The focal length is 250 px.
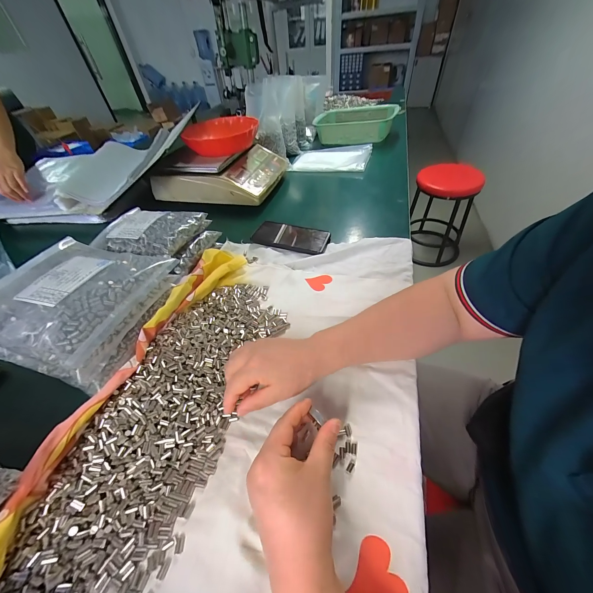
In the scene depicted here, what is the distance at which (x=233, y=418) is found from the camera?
30.0cm

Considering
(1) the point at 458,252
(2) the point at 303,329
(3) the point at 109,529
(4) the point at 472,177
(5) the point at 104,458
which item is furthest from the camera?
(1) the point at 458,252

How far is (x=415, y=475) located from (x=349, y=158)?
2.744 feet

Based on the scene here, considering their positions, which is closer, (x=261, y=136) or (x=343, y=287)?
(x=343, y=287)

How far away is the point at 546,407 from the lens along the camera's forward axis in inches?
8.35

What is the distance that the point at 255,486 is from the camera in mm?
201

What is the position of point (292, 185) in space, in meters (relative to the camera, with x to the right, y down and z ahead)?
(-0.013, -0.356, 0.803)

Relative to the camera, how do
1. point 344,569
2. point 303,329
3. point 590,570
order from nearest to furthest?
point 590,570 → point 344,569 → point 303,329

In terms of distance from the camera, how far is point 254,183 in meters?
0.666

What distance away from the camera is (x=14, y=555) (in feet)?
0.730

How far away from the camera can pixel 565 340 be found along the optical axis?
0.648 ft

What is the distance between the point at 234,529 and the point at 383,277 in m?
0.389

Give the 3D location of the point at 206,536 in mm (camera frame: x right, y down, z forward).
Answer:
(-83, 221, 231)

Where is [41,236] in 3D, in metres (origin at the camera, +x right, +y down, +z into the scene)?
(-0.753, -0.177, 0.741)

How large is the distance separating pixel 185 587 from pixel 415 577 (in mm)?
191

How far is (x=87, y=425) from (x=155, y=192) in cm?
61.2

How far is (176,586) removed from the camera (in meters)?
0.211

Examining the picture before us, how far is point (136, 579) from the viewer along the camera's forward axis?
215 millimetres

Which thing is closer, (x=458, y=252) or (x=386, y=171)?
(x=386, y=171)

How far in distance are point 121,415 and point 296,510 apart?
22.7 centimetres

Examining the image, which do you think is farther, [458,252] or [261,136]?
[458,252]

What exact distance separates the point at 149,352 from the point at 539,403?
446 millimetres

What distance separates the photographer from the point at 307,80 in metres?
0.923
